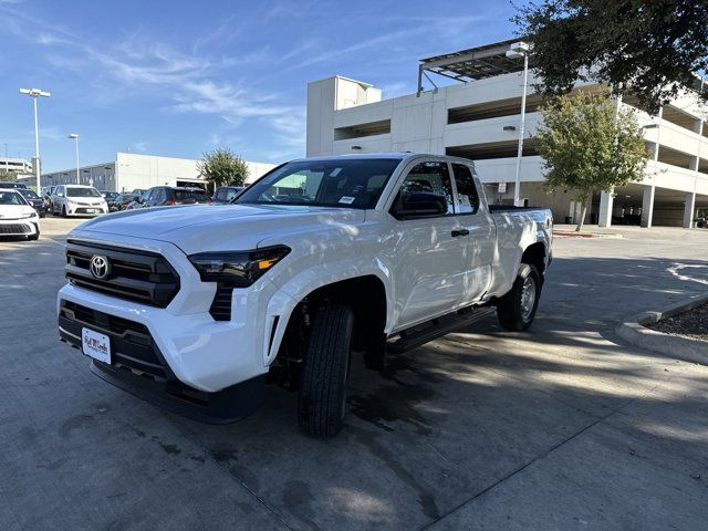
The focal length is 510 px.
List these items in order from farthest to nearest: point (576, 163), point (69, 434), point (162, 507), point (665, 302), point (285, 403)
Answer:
point (576, 163) → point (665, 302) → point (285, 403) → point (69, 434) → point (162, 507)

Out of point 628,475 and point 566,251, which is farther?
point 566,251

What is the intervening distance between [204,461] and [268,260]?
1294mm

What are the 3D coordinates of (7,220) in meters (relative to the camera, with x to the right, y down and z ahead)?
(-9.47, -1.22, 13.95)

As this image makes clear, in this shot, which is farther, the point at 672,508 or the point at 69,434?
the point at 69,434

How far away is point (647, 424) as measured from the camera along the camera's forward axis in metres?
3.76

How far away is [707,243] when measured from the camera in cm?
2306

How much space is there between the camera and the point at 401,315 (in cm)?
388

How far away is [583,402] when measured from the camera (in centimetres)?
414

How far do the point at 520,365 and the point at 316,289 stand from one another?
8.99 feet

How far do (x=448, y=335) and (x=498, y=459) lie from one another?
2.81 metres

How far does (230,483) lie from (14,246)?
13654mm

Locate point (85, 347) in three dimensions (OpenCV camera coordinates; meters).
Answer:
(-1.68, 0.52, 3.20)

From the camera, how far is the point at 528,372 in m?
4.82

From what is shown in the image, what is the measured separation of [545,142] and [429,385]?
24.9 metres

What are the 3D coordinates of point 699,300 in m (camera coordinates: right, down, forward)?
(5.09, 0.51, 7.52)

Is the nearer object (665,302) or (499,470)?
(499,470)

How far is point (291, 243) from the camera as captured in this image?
116 inches

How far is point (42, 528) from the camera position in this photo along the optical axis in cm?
245

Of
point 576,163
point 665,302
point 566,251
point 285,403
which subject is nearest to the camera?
point 285,403

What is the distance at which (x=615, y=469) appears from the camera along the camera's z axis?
122 inches

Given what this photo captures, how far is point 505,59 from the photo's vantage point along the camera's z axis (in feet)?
133

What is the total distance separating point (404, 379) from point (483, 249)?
1534 millimetres
